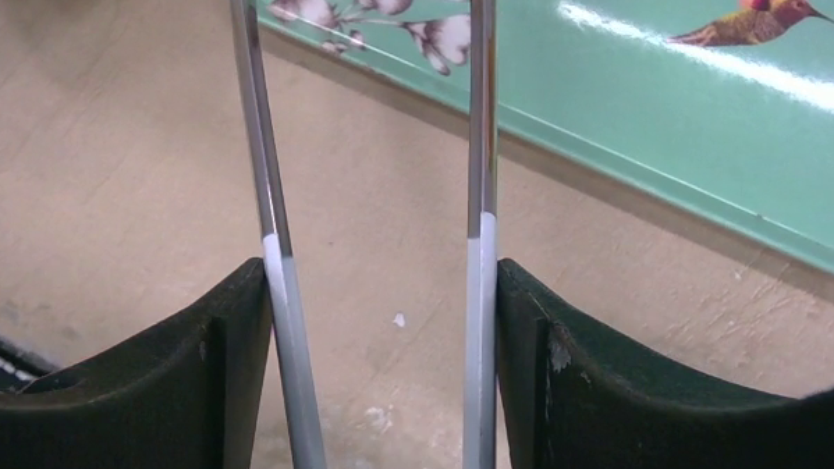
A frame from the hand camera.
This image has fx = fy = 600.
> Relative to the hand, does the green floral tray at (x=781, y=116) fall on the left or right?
right
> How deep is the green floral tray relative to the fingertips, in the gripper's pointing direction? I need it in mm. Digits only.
101
